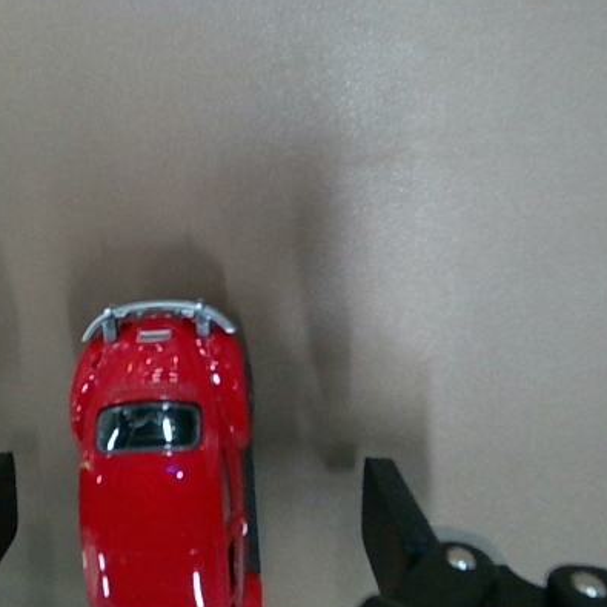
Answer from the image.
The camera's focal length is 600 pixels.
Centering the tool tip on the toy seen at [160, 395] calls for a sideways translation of 0.6 centimeters left.
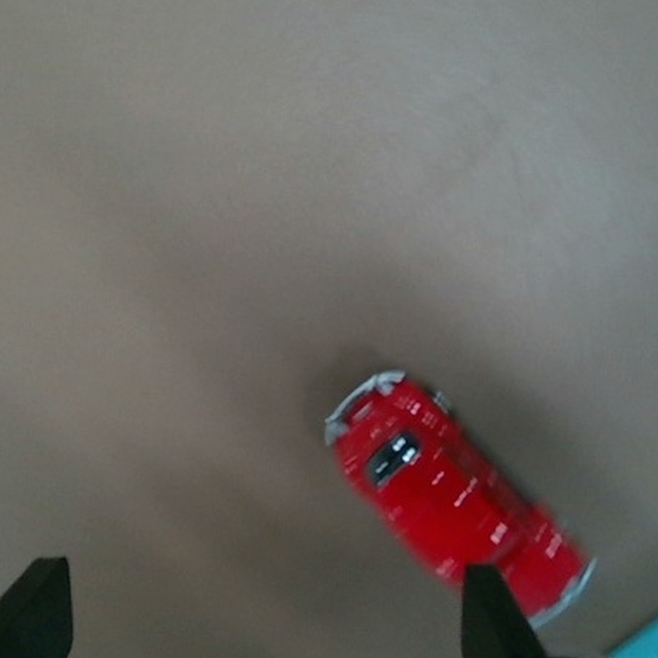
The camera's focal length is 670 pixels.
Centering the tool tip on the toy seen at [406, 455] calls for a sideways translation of 4.2 centimeters right.
